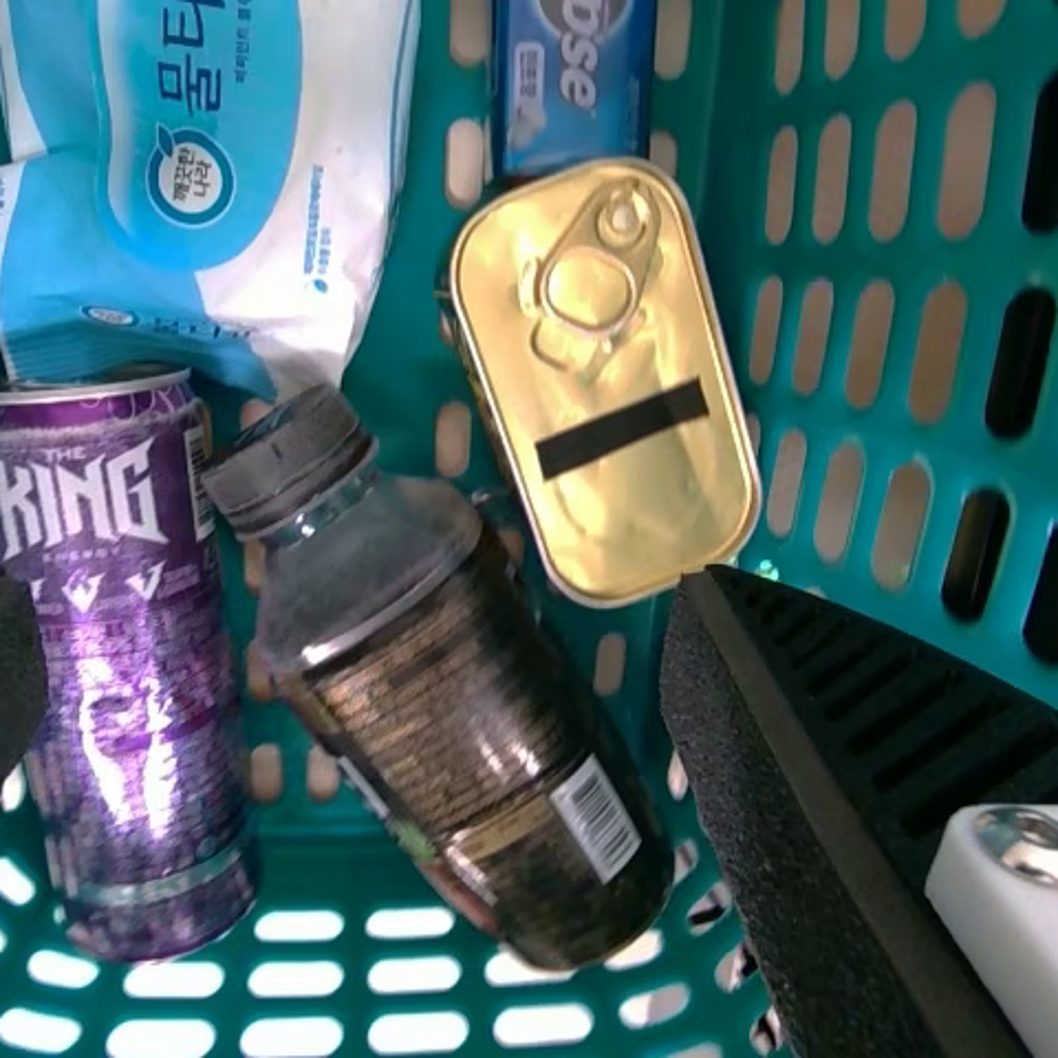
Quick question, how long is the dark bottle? Approximately 164mm
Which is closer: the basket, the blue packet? The basket
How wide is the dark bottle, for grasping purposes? Approximately 57mm
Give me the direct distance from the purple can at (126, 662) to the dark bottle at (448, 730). Approximately 77mm
